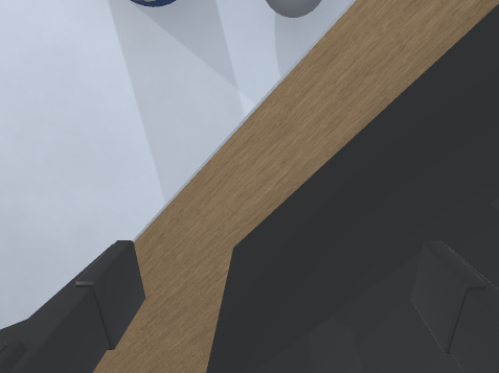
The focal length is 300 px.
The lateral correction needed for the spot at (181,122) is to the left.
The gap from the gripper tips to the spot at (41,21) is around 23.3 cm.
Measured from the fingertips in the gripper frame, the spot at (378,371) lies 12.6 cm to the right, 26.6 cm down and 17.9 cm forward.
